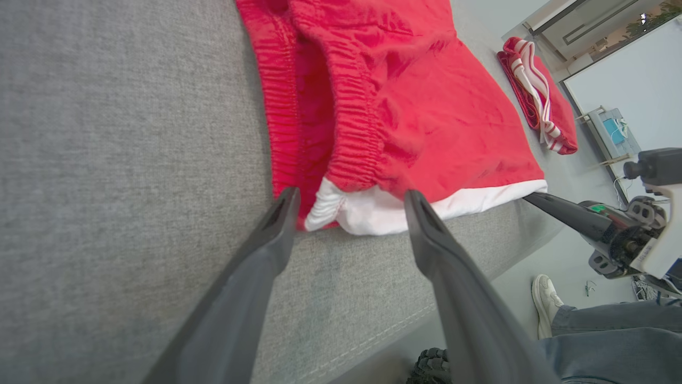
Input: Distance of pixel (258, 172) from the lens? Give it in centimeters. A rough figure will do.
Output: 11 centimeters
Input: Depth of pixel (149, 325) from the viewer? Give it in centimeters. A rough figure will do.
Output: 8 centimeters
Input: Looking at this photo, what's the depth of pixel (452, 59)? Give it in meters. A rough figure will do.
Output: 0.25 meters
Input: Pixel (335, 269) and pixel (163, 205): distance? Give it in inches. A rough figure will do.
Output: 3 inches
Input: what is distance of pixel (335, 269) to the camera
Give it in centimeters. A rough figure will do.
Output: 13 centimeters
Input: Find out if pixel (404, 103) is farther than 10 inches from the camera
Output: no
